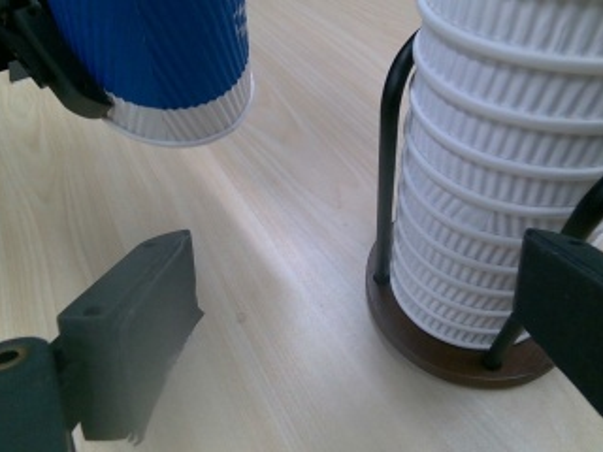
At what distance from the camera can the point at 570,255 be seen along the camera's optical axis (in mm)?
80

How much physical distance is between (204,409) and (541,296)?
6.32 inches

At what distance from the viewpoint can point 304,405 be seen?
189 millimetres

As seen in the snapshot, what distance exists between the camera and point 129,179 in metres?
0.31

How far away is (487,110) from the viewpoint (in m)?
0.10

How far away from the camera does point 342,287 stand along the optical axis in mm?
226

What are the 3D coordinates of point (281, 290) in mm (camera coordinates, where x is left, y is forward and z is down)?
(11, 230, 36)

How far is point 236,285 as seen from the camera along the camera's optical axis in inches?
9.27

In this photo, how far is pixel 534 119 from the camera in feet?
0.32

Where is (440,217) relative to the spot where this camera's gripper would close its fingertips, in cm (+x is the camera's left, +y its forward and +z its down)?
(-3.4, 2.5, -0.9)

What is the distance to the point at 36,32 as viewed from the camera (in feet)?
0.47

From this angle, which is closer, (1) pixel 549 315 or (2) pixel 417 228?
(1) pixel 549 315

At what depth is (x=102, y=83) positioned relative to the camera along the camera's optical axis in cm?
15.3

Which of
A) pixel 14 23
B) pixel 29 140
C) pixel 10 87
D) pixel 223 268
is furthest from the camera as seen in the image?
pixel 10 87

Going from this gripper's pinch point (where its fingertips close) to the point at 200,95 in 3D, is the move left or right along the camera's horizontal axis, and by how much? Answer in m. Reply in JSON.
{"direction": "left", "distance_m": 0.050}

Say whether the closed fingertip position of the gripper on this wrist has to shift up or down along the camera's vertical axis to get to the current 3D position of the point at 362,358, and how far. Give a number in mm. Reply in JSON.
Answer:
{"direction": "down", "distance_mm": 59}

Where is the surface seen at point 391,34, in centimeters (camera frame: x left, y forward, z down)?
(-9.0, 40.7, -19.3)

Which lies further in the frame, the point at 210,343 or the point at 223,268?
the point at 223,268

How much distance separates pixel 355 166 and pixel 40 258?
0.21 m

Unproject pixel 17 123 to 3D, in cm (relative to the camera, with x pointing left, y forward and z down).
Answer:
(25.4, 37.5, -9.2)

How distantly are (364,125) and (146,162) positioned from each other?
17.1cm

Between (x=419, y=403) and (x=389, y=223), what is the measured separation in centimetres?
8.4

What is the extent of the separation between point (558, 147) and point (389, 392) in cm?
13.3

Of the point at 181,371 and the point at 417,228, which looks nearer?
the point at 417,228

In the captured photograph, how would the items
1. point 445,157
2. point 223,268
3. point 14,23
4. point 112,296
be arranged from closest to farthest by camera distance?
point 112,296
point 445,157
point 14,23
point 223,268

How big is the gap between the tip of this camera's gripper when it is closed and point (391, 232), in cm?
7.7

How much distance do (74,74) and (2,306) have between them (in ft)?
0.55
